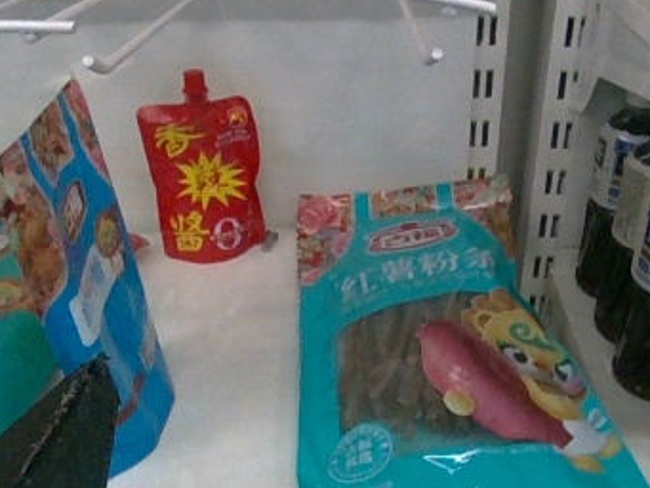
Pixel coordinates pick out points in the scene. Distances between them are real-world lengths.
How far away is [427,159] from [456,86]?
3.01 inches

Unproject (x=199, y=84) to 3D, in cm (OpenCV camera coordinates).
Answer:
(-10.4, -13.3, 63.7)

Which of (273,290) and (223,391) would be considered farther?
(273,290)

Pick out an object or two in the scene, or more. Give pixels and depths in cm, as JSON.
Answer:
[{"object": "teal snack bag", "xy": [464, 376], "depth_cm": 49.8}]

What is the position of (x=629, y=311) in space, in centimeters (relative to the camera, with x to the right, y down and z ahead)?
(24.7, 5.5, 61.3)

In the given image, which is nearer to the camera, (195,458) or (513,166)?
(195,458)

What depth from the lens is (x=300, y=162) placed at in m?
0.733

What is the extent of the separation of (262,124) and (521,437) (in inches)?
15.03

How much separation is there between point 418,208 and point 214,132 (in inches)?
7.77

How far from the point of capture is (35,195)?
404 mm

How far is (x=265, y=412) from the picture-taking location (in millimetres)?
545

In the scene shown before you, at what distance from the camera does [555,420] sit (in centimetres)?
47.6

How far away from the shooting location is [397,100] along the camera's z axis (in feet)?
2.311

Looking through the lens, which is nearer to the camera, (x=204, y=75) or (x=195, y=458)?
(x=195, y=458)

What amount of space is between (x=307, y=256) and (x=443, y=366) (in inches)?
8.65

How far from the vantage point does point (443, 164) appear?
0.741m

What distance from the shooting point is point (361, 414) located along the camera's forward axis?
499 mm

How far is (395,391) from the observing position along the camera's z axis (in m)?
0.505
